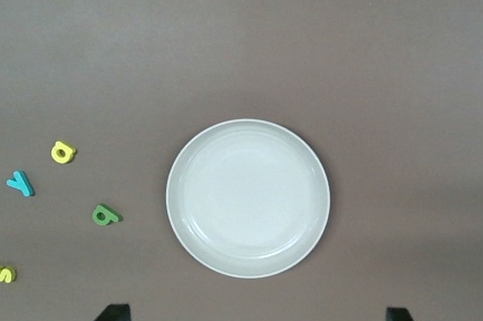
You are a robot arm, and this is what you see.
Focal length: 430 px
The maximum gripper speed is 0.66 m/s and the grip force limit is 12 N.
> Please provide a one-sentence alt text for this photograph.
A round, pale plate rests on a grey-brown surface with several small, colourful letter-shaped pieces to its left.
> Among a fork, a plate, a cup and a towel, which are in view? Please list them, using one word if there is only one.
Plate
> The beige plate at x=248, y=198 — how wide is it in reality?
19.9 centimetres
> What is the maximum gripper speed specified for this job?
0.66 m/s
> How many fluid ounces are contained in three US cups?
Three US cups contain 24 US fluid ounces.
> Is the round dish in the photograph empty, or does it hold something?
The round dish is empty.
